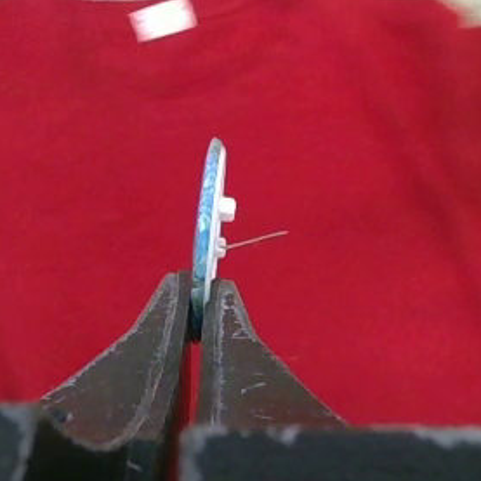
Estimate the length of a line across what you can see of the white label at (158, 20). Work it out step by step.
Actual size ≈ 4.1 cm
Opposite edges: (133, 29), (191, 10)
Size in the image = sqrt((191 - 133)^2 + (29 - 10)^2) = 61 px
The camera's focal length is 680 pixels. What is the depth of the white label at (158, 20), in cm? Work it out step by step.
Depth = focal length * actual size / size in the image = 680 * 4.1 / 61 = 45.7 cm
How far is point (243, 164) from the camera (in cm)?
43.1
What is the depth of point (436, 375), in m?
0.435
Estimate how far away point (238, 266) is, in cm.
41.5
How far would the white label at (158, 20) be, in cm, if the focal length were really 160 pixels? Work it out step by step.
Depth = focal length * actual size / size in the image = 160 * 4.1 / 61 = 10.8 cm
